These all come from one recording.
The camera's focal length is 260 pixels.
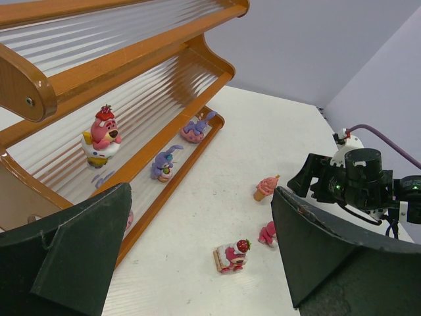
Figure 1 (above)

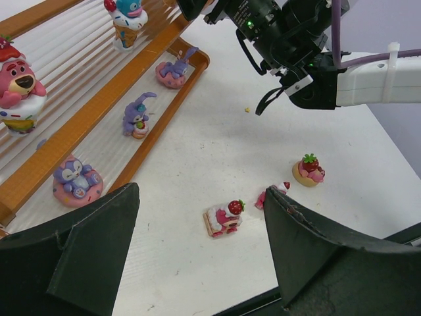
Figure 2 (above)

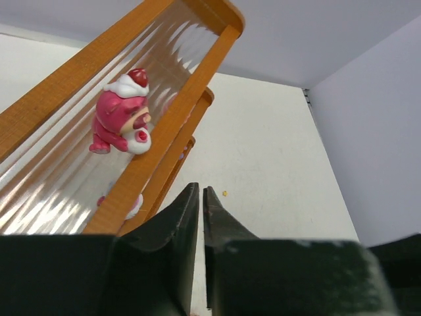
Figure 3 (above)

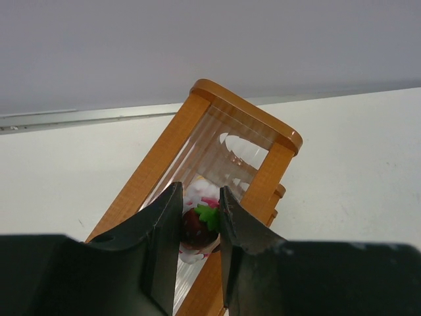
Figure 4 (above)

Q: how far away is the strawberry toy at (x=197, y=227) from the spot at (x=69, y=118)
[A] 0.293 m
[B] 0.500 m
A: [B]
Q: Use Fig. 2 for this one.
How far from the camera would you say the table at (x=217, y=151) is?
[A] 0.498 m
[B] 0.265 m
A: [A]
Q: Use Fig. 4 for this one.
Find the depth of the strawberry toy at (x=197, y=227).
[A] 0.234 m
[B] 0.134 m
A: [B]
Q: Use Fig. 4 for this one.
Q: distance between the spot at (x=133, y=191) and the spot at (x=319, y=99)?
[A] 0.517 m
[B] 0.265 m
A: [A]
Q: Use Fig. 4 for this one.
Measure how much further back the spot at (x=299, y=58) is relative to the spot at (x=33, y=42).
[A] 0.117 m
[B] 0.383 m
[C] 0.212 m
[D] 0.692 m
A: [A]
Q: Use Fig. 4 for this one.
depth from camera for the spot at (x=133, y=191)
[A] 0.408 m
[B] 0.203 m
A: [B]
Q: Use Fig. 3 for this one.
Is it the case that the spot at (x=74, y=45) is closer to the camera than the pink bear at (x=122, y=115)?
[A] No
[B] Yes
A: [A]
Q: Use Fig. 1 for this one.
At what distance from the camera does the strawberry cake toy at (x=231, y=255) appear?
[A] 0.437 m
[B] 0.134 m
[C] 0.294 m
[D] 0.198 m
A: [A]
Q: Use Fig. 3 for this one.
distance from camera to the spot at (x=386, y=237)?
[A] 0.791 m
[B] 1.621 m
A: [A]
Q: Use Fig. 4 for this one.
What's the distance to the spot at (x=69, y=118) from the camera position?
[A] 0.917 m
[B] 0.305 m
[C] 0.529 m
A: [C]
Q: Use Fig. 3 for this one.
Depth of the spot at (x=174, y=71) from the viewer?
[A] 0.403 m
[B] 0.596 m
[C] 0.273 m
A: [C]
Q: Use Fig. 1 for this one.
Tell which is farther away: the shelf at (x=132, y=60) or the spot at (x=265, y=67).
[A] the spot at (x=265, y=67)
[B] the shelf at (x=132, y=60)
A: [A]
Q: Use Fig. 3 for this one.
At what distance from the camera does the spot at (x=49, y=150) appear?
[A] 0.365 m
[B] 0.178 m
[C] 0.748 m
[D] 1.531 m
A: [B]
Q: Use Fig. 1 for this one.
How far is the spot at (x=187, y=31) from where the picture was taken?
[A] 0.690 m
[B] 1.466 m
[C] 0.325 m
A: [C]
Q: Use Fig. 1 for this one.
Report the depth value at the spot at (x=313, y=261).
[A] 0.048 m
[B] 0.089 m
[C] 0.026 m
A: [B]
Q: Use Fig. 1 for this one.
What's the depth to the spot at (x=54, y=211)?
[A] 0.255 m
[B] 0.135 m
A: [A]
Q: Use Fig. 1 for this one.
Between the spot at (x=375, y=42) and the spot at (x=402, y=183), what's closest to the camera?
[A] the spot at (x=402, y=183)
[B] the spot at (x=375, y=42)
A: [A]
